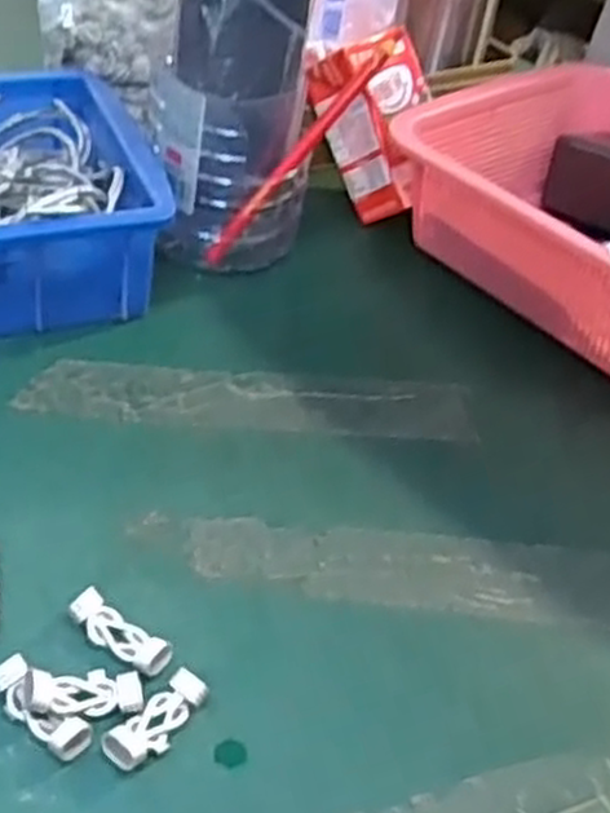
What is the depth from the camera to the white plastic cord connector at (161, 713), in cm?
35.3
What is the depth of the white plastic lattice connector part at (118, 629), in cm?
37.9
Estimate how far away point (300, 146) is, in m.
0.55
